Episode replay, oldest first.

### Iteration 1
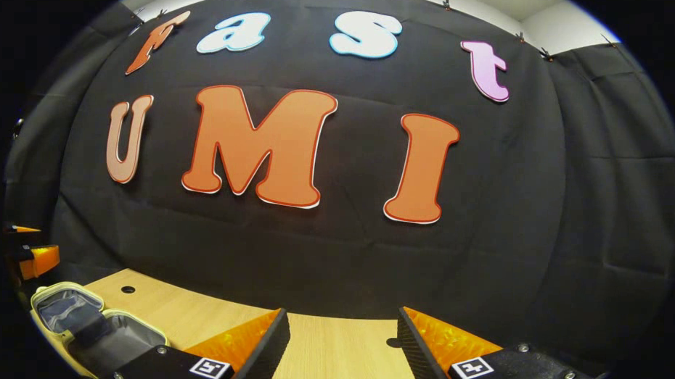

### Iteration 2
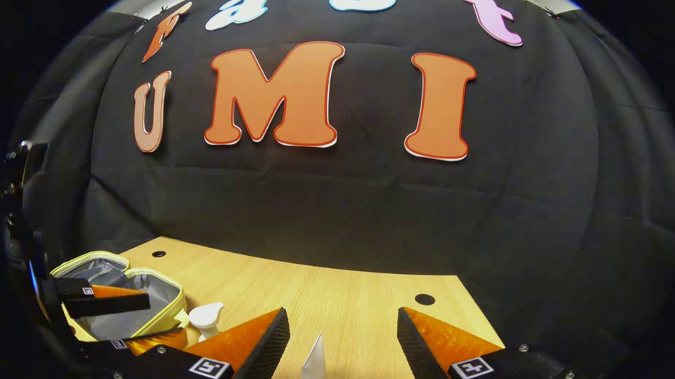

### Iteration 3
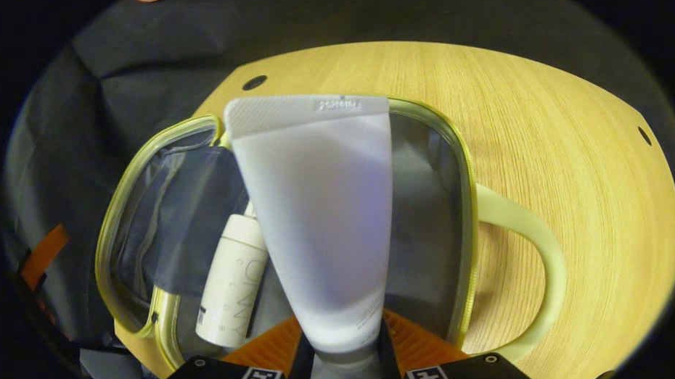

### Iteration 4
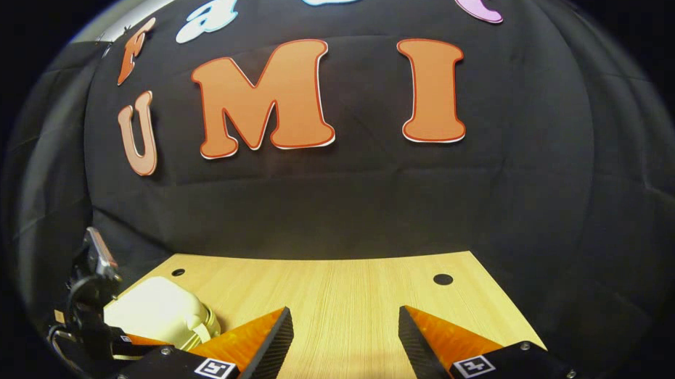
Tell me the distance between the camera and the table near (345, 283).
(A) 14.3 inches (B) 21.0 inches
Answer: B
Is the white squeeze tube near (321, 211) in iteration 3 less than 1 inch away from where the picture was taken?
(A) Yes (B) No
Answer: B
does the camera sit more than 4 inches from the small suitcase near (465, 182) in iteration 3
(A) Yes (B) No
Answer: A
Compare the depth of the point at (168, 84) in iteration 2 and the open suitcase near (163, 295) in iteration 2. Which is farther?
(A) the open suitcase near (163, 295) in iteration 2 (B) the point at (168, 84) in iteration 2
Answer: B
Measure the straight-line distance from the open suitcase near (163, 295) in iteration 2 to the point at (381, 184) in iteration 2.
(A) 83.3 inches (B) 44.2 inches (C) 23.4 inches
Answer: C
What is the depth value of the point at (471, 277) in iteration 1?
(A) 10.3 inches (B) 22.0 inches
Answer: B
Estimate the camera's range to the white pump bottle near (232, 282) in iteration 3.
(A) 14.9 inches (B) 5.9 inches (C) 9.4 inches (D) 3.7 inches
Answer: B
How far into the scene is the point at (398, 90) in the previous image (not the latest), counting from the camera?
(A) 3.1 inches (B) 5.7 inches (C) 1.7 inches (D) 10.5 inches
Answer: D
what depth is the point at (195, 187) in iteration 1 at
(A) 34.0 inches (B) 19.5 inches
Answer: B
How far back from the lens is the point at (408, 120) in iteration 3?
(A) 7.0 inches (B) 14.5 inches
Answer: A
